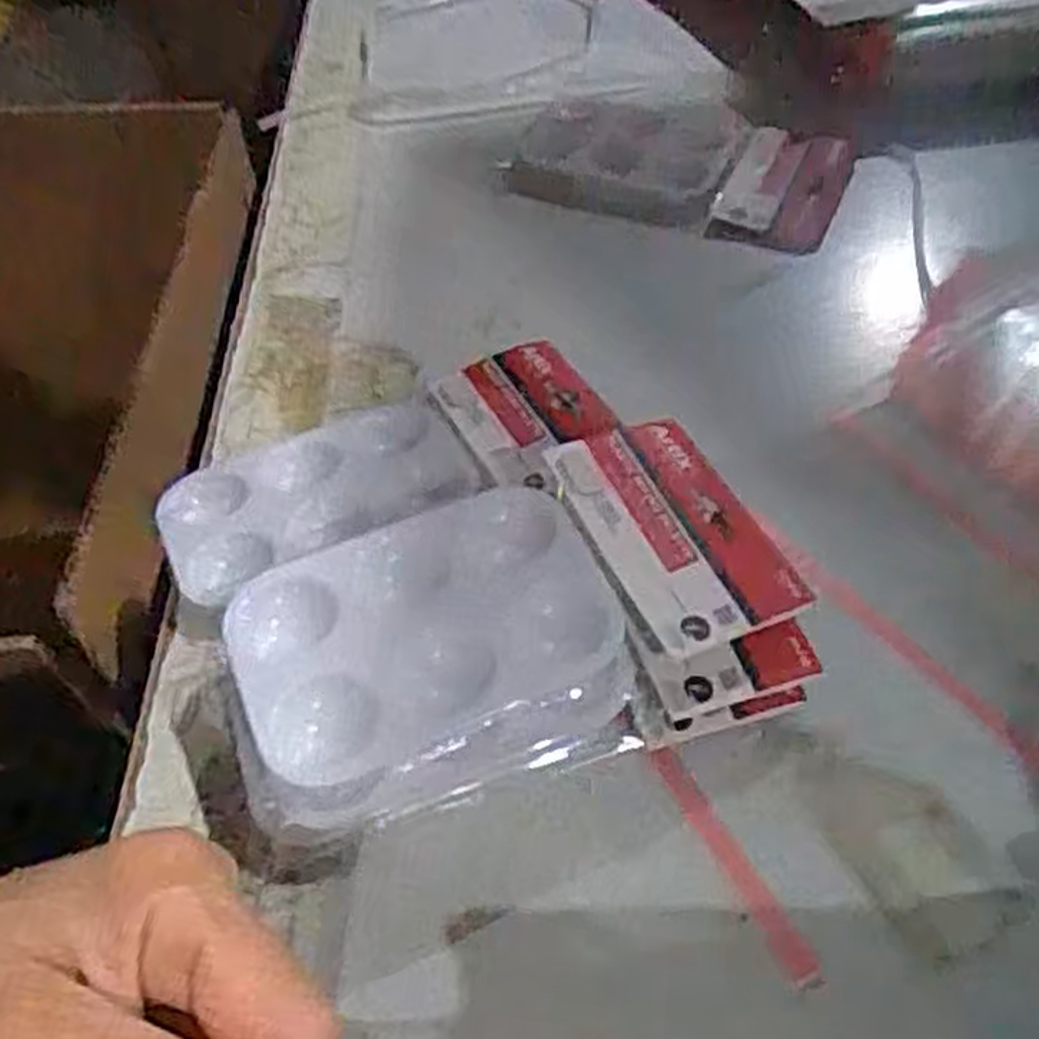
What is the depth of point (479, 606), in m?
0.359
